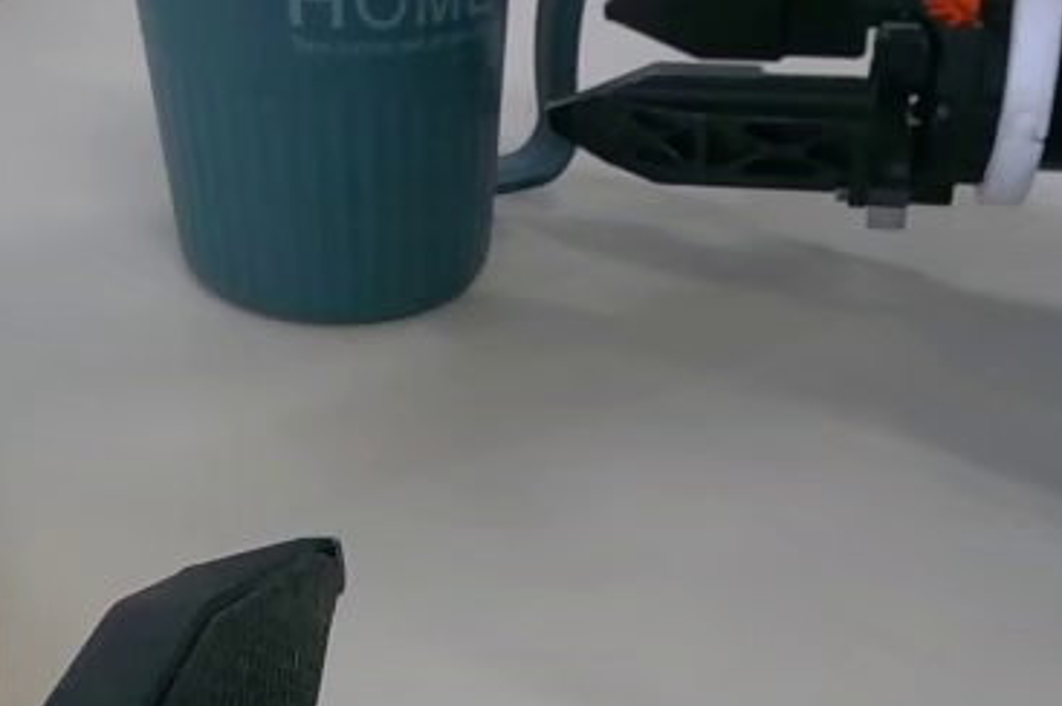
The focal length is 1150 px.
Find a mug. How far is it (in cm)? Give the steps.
Location: (334, 82)
Opposite edges: (146, 56), (502, 56)
Apparent size = 502 - 146 = 356 px
Physical size ~ 7.2 cm
Distance from the camera = focal length * physical size / apparent size = 1150 * 7.2 / 356 = 23.3 cm
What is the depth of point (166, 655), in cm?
7.2
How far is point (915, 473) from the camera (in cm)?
24.9
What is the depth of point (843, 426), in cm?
25.8
